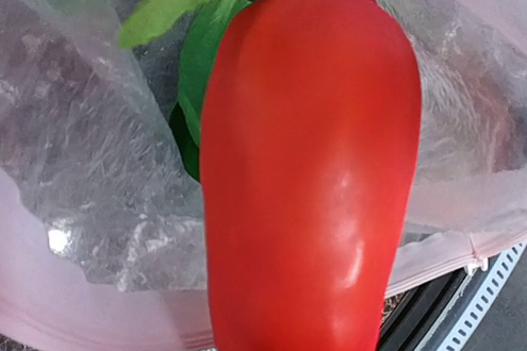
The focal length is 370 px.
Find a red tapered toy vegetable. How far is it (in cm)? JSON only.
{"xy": [311, 121], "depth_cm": 5.3}
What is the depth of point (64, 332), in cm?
21.6
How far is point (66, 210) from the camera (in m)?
0.193
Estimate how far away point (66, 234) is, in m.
0.196
